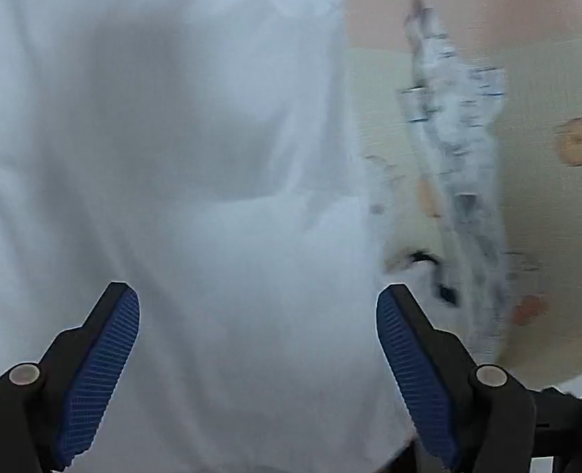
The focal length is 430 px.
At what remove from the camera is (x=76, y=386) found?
7.7 cm

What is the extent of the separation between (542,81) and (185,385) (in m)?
0.53

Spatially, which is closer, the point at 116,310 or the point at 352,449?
the point at 116,310

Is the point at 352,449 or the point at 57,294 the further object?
the point at 352,449

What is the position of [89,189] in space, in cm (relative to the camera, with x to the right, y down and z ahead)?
(-10.9, -2.3, 21.2)

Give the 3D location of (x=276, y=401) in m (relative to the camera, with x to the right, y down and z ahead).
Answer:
(-0.008, 0.108, 0.264)

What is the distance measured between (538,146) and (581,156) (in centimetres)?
6.3

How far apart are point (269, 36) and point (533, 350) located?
520mm

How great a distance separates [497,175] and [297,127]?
0.32m

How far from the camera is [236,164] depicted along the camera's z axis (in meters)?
0.27

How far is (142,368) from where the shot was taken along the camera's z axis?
0.22 m

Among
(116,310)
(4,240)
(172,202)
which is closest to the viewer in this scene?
(116,310)

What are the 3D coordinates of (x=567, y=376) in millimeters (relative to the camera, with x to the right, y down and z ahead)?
(375, 203, 468)

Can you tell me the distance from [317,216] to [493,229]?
28.4cm

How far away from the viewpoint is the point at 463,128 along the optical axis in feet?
1.51

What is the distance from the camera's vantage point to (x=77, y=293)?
0.20 metres

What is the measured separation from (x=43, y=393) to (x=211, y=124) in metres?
0.22

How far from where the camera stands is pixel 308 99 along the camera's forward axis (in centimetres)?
32.2

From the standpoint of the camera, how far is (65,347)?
87 mm

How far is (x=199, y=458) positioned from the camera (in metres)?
0.23

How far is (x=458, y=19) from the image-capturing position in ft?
1.56

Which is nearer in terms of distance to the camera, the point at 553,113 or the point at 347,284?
the point at 347,284

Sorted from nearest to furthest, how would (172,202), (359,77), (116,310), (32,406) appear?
1. (32,406)
2. (116,310)
3. (172,202)
4. (359,77)
